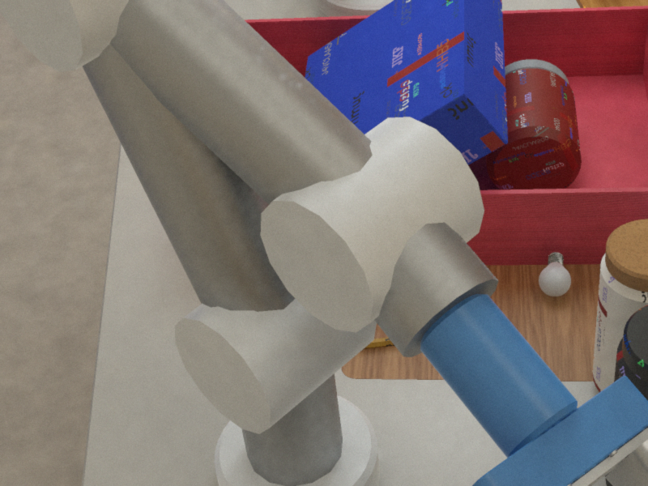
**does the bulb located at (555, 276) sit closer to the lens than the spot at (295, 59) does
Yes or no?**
Yes.

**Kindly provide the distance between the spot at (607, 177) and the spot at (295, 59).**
Best guess: 32.0 cm.

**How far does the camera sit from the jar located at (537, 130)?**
Roughly 101.2 cm.

